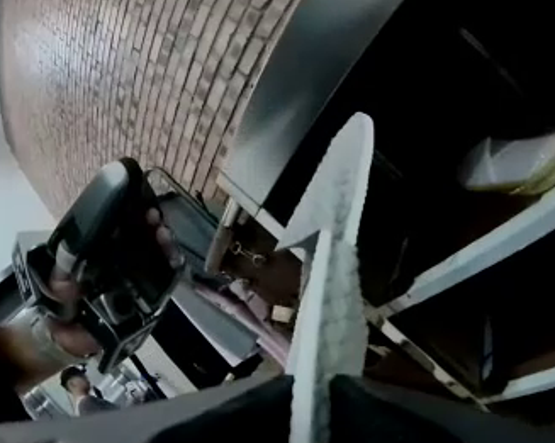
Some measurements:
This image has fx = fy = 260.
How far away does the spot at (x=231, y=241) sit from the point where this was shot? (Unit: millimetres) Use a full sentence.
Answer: The distance from the camera to the spot at (x=231, y=241) is 445 millimeters.
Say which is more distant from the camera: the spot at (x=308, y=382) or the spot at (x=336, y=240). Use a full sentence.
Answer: Of the spot at (x=308, y=382) and the spot at (x=336, y=240), the more remote from the camera is the spot at (x=336, y=240).
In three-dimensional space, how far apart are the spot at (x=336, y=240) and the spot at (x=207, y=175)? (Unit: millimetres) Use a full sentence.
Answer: The distance from the spot at (x=336, y=240) to the spot at (x=207, y=175) is 1027 millimeters.
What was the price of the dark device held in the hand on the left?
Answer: The price of the device cannot be determined from the photo.
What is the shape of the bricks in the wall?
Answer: Rectangular.
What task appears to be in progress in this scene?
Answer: A person appears to be operating a hand-held gripper device near a shelving unit, although the exact task is unclear.
